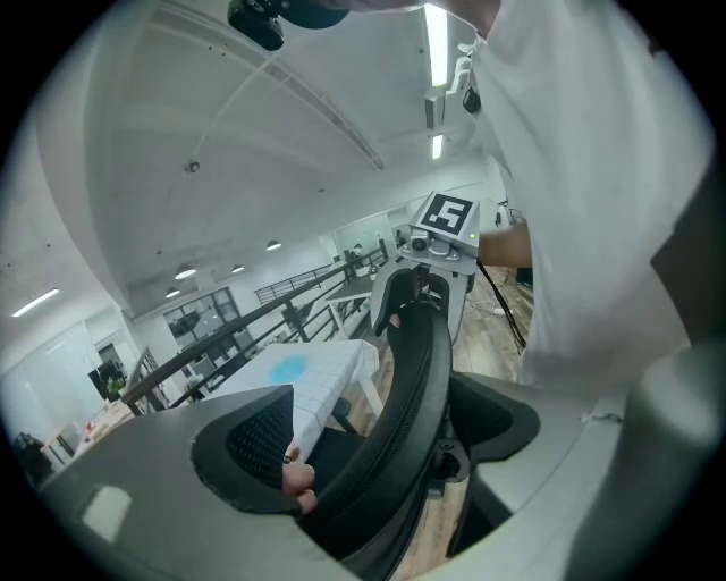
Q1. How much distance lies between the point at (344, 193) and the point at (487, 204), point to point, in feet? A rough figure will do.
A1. 16 feet

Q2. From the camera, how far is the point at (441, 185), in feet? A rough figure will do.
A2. 16 feet

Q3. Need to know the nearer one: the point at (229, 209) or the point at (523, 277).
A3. The point at (523, 277)

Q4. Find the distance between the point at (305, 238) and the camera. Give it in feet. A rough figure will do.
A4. 21 feet

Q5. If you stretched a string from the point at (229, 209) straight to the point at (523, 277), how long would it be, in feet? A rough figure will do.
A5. 23 feet

